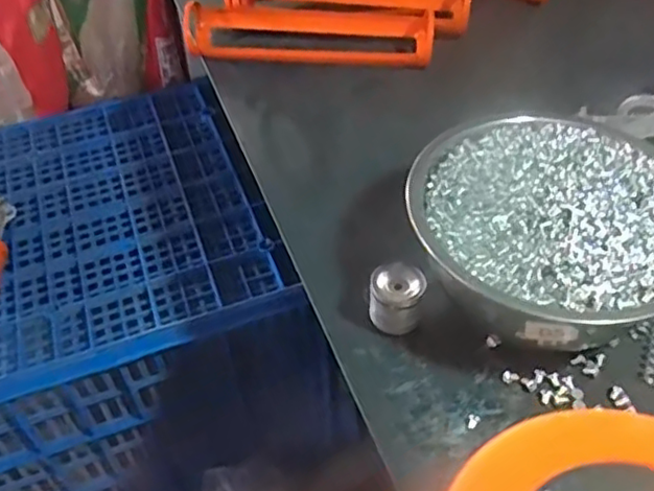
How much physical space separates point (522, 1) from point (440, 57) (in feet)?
0.56

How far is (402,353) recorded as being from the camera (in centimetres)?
42.6

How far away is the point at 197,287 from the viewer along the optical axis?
71.3 cm

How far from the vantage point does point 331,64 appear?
644 mm

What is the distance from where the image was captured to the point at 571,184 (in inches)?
17.21

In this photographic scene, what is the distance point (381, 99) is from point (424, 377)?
0.962 feet

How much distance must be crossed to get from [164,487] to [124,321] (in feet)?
0.95

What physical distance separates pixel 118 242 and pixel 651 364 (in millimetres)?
585

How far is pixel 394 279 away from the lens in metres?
0.43

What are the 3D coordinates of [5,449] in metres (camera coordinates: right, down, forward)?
(-0.342, 0.218, 0.702)

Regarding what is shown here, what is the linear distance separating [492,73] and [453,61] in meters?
0.04

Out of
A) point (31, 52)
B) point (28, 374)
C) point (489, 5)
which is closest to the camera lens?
point (28, 374)

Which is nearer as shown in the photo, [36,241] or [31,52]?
[36,241]

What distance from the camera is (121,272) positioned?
0.75 m

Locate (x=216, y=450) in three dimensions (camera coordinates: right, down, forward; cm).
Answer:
(-14.3, 26.7, 85.5)

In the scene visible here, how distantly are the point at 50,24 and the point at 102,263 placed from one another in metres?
0.43

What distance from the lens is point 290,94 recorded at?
0.63m

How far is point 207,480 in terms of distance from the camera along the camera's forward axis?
0.86m

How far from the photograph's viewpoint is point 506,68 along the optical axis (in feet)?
2.12

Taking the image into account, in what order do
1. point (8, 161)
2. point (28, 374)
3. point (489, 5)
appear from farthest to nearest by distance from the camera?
point (8, 161)
point (489, 5)
point (28, 374)

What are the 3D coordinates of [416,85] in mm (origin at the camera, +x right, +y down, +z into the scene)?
(84, -152, 622)

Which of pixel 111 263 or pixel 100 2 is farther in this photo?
pixel 100 2

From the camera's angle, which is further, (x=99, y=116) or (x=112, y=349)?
(x=99, y=116)
